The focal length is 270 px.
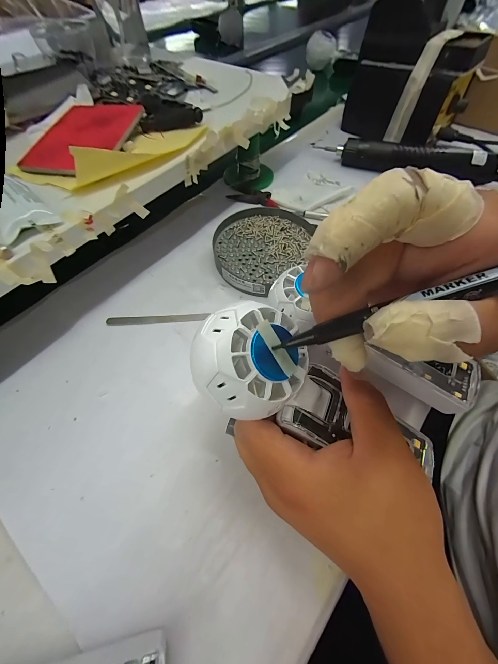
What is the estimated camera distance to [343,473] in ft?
0.42

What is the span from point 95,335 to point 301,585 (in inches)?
9.44

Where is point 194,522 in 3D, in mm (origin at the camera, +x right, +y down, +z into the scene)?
(-36, 126, 175)

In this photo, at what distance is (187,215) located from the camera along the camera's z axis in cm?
33.1

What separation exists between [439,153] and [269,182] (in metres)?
0.23

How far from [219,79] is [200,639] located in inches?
20.85

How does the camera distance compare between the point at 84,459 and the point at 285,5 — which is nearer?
the point at 84,459

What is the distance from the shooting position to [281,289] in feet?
0.68

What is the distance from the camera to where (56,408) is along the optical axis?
0.679ft

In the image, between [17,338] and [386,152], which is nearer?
[17,338]

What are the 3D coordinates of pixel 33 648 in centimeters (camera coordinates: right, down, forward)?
(-11.4, 16.6, 14.0)

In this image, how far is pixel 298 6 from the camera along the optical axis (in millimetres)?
1095

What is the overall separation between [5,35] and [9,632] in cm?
134.1

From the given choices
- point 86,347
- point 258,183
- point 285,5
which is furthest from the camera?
point 285,5

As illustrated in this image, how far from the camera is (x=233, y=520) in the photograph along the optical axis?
0.18 m

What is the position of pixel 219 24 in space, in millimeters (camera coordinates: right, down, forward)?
(-76, -788, 682)

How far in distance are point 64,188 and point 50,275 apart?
7.7 cm

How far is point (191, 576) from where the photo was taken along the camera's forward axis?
0.16 m

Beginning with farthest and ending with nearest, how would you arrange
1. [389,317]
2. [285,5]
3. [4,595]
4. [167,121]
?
[285,5], [167,121], [4,595], [389,317]

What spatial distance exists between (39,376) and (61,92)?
284mm

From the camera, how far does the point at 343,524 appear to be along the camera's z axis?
0.404 ft

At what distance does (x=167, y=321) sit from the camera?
9.86 inches

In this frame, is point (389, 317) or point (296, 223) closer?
point (389, 317)
